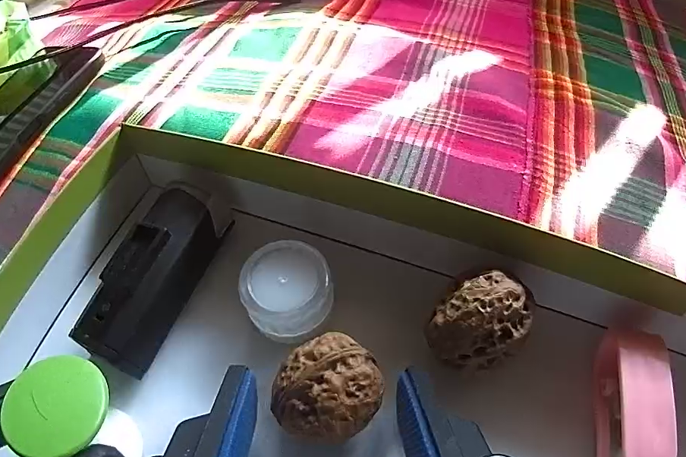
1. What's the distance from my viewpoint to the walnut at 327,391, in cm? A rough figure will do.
Approximately 11cm.
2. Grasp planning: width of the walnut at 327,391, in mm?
Approximately 27mm.
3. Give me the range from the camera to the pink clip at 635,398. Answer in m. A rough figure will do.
Approximately 0.10m.
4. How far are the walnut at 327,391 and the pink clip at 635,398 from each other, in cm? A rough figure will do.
Approximately 8cm.
